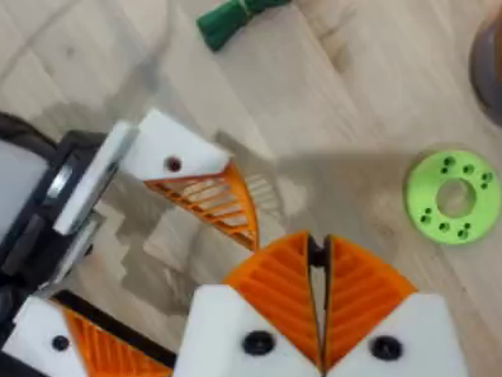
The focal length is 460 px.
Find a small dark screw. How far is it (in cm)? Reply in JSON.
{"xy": [259, 342], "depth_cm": 14.3}
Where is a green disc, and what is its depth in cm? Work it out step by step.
Location: (453, 166)
Edge pixels: (405, 197), (501, 197)
Size in pixels = 501 - 405 = 96 px
Actual size ≈ 8.9 cm
Distance = focal length · actual size / size in pixels = 460 · 8.9 / 96 = 42.6 cm
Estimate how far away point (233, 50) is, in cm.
42.8
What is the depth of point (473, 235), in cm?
43.3
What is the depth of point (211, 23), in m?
0.40
